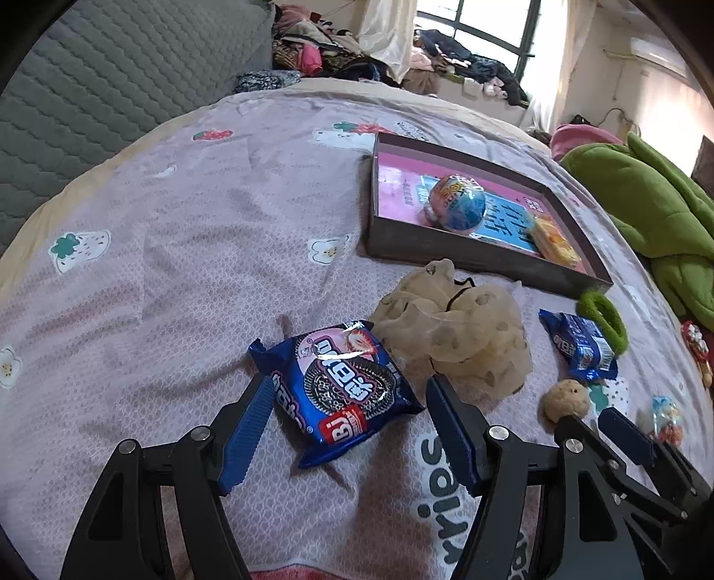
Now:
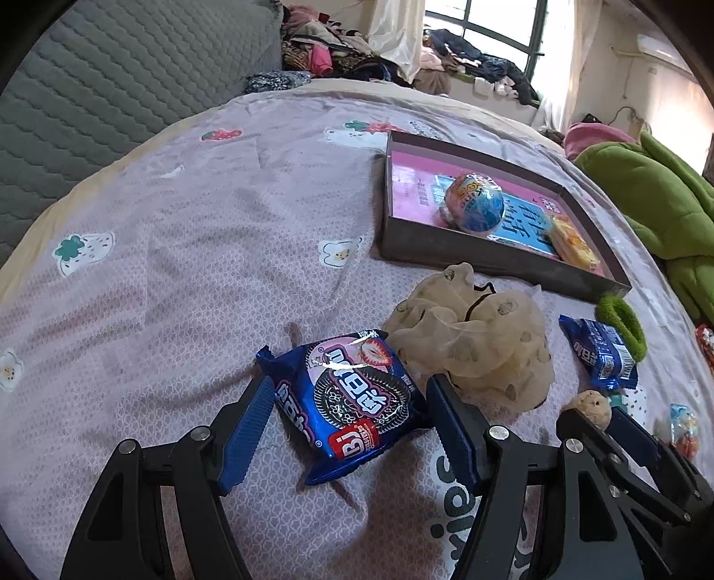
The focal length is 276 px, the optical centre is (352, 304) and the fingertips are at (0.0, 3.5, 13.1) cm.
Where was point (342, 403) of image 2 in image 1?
[331, 391]
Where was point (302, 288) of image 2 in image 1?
[293, 283]
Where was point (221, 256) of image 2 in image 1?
[215, 254]
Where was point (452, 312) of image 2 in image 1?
[433, 303]
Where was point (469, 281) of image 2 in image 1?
[450, 276]
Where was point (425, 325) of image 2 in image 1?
[408, 316]
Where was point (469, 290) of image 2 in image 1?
[450, 284]
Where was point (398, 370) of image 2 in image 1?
[383, 359]
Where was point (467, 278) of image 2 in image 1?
[447, 273]
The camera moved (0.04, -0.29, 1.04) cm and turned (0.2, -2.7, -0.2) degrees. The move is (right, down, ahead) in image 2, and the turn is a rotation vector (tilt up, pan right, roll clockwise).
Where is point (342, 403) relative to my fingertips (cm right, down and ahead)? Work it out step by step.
In image 1: (331, 391)
Lens distortion: too large to triangulate
Estimated depth ≈ 10.4 cm
Right of the camera ≈ -0.4 cm
Down from the camera ≈ 3.9 cm
From the fingertips = (right, down, depth) - fingertips = (-0.4, 3.9, 10.4) - (0.0, 3.5, 13.1) = (-0.4, 0.4, -2.7) cm
Between the fingers? maybe
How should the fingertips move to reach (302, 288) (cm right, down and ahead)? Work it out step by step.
In image 1: (293, 283)
Lens distortion: small
With the camera's turn undone = (293, 283) rotated by (-0.2, 2.7, 0.2) degrees = (307, 284)
Shift in x = 307 - 302 = 5 px, too small to triangulate
Estimated depth ≈ 16.6 cm
Right of the camera = (x - centre x) · depth / focal length = (302 - 352) · 16.6 / 276 = -3.0 cm
Down from the camera = (y - centre y) · depth / focal length = (288 - 304) · 16.6 / 276 = -1.0 cm
From the fingertips = (right, down, depth) - fingertips = (-3.0, -1.0, 16.6) - (0.0, 3.5, 13.1) = (-3.0, -4.5, 3.5) cm
Between the fingers? no
